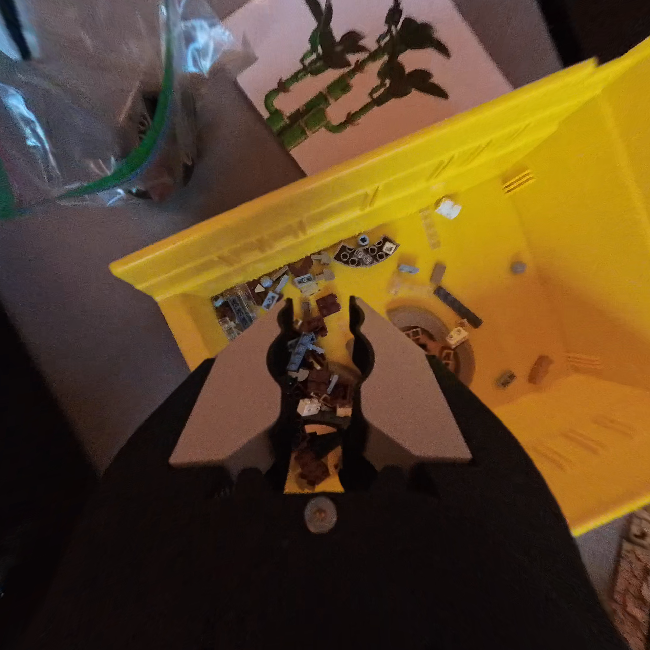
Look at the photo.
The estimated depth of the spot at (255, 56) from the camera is 8.5 inches.
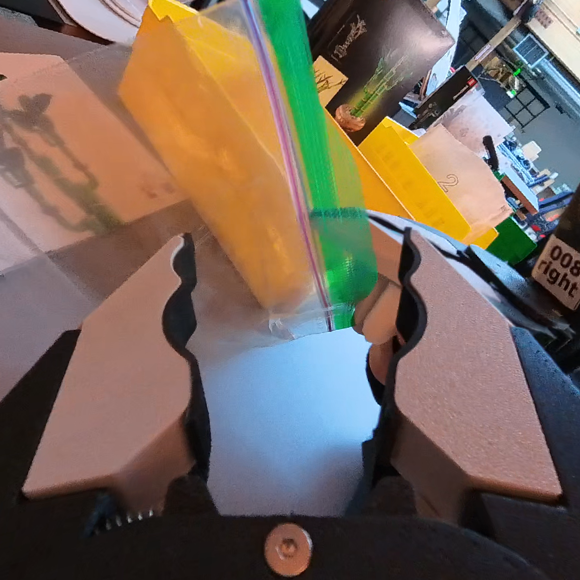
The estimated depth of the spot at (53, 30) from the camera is 15.9 inches.
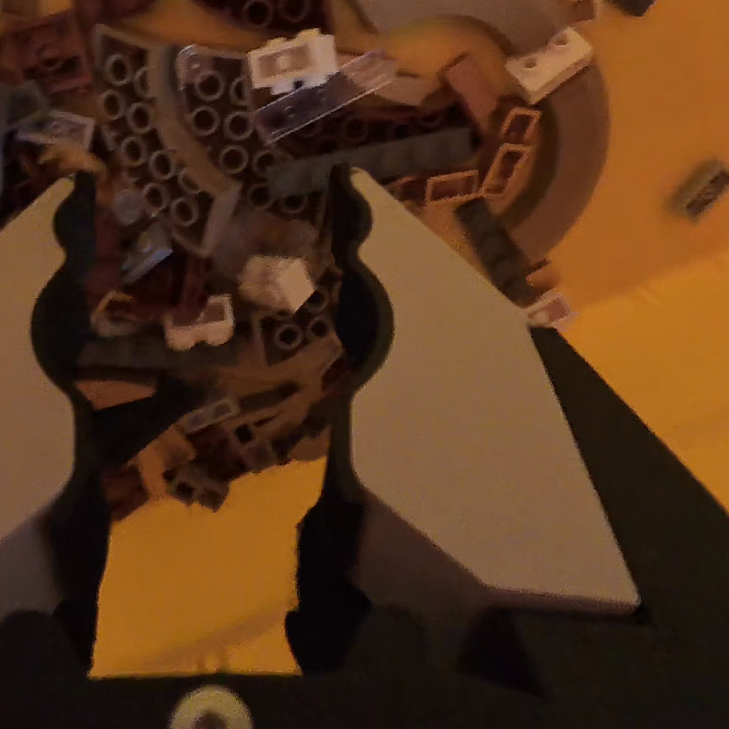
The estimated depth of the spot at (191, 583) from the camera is 7.6 inches.
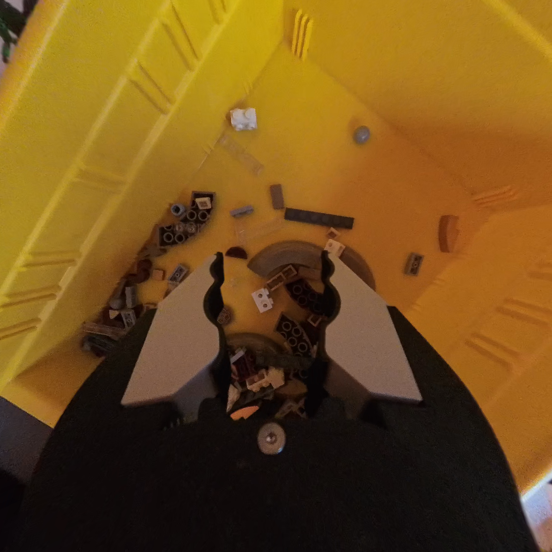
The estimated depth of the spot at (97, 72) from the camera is 3.2 inches.
